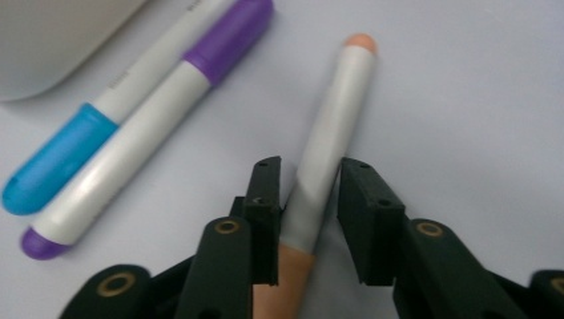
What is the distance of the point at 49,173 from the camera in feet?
0.343

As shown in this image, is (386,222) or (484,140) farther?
(484,140)

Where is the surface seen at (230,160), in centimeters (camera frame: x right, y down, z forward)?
(-2.1, 0.0, 11.8)

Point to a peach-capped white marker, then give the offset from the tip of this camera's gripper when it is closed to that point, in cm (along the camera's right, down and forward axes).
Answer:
[333,120], offset (1.0, -2.1, -0.4)

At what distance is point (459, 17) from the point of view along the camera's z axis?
0.133m

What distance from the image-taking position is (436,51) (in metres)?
0.129

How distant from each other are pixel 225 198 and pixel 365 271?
0.061 m

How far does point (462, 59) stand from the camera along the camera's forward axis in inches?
5.02

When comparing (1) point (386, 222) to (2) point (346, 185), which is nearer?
(1) point (386, 222)

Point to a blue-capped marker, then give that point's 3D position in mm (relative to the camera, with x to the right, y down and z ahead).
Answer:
[60,160], at (-82, 0, 106)

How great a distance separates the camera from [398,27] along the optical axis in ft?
0.436

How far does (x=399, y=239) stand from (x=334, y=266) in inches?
1.71

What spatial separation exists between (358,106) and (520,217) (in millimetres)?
74

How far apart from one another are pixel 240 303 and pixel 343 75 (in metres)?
0.093

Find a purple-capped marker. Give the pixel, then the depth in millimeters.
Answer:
(152,125), 109 millimeters

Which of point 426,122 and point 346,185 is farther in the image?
point 426,122

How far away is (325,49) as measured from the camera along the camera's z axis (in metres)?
0.131

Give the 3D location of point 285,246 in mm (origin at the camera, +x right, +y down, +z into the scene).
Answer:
(1, 30, 99)

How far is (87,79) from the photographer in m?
0.130

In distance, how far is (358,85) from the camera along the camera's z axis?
0.112 meters
